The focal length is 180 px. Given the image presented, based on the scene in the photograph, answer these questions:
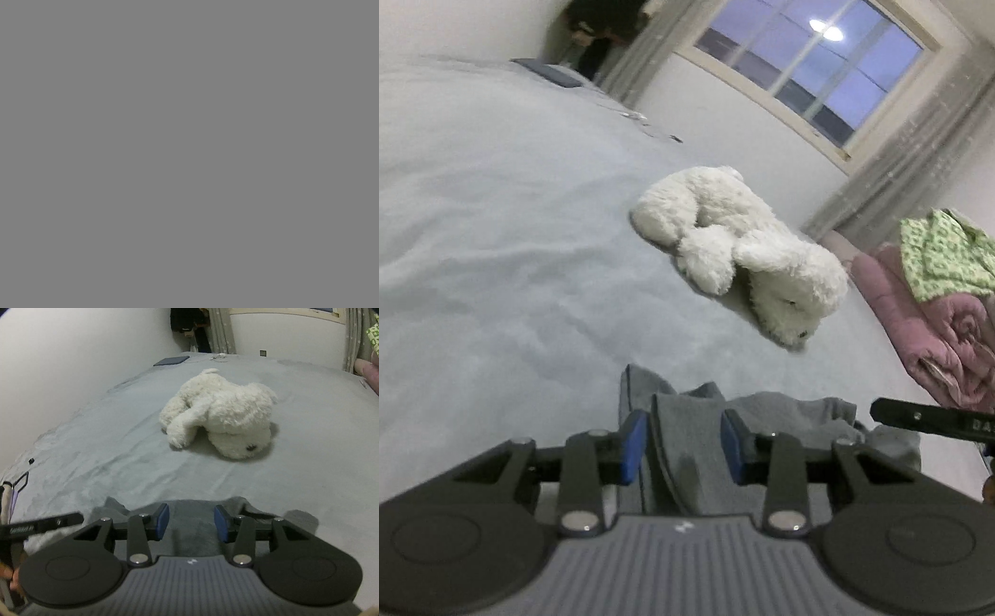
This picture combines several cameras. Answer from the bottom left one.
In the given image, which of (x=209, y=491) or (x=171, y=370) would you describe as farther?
(x=171, y=370)

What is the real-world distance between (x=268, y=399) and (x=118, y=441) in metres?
0.360

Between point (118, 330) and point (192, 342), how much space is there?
104.9 cm

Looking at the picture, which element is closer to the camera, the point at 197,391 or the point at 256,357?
the point at 197,391

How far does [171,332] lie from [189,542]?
240.3 cm

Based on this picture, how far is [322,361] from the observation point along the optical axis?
1.289 m

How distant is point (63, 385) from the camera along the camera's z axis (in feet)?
3.582

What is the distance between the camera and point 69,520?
18.6cm

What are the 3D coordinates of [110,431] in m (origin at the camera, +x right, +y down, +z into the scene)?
(-0.246, -0.104, 0.490)

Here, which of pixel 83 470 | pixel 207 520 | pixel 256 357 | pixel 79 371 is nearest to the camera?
pixel 207 520

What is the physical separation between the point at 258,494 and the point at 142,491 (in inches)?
7.39

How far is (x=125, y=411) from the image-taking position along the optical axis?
0.585 meters

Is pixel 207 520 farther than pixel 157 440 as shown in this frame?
No

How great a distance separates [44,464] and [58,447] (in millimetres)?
92

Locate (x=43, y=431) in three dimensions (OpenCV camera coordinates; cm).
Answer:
(-124.5, -28.7, 107.8)

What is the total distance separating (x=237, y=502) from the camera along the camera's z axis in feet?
0.755

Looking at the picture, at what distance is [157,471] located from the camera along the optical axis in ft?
1.048

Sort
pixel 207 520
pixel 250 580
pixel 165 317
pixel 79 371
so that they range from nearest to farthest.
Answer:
pixel 250 580 < pixel 207 520 < pixel 79 371 < pixel 165 317

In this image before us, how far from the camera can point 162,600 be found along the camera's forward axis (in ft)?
0.123

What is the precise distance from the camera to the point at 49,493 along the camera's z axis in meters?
0.337

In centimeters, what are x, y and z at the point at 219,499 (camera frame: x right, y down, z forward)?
(4.3, 5.1, 25.3)

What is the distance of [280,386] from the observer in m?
0.521

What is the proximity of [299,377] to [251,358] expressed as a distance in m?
0.454
